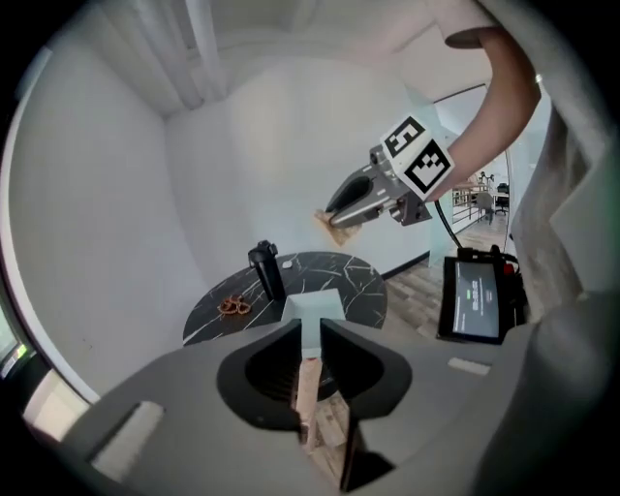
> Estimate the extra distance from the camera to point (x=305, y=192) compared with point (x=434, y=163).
0.974 m
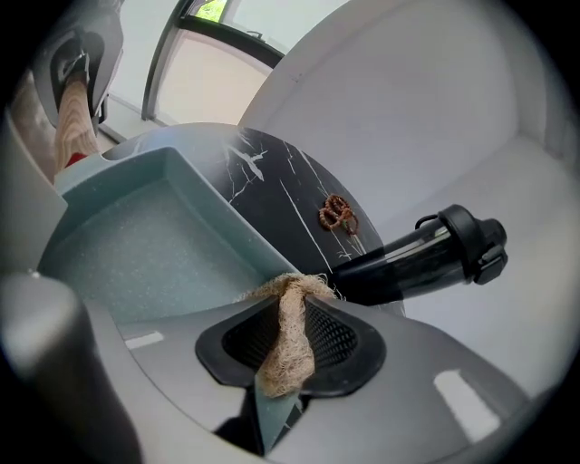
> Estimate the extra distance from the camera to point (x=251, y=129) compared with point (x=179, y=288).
0.184 m
